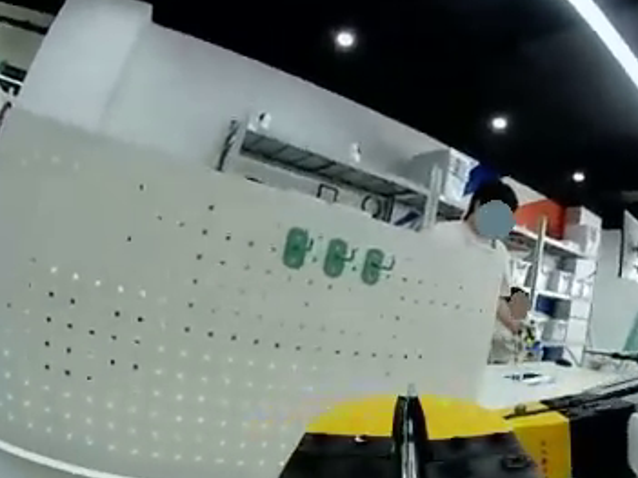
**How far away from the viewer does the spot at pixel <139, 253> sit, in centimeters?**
Depth: 36.4 centimeters.

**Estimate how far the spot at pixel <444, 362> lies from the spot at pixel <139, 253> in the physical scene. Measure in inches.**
approx 16.8 inches

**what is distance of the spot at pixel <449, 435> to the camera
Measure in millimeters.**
Close to 76 millimeters.

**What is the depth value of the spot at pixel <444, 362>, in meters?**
The camera is 0.520 meters from the spot at pixel <444, 362>.

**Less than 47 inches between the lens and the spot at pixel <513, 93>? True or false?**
false

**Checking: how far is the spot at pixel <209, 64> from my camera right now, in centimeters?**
Around 270.7 centimeters.

